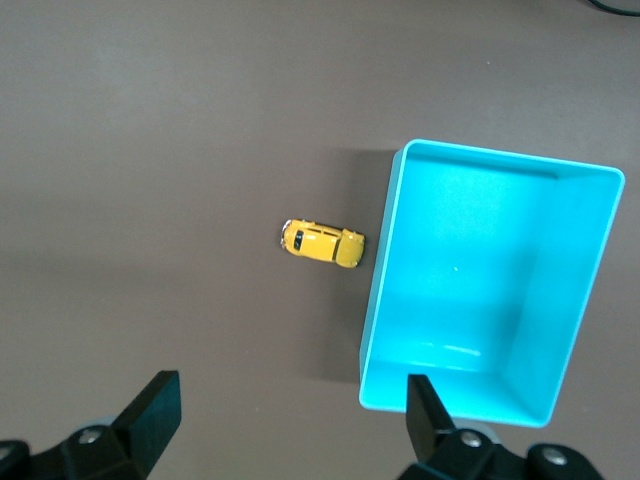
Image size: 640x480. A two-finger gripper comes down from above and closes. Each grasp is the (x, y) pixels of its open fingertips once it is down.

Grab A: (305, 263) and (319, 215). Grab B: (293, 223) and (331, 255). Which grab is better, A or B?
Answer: A

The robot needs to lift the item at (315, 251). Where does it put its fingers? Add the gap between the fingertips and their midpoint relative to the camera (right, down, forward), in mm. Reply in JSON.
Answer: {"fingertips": [[318, 263], [329, 219]], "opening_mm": 62, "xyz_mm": [2, 0, 517]}

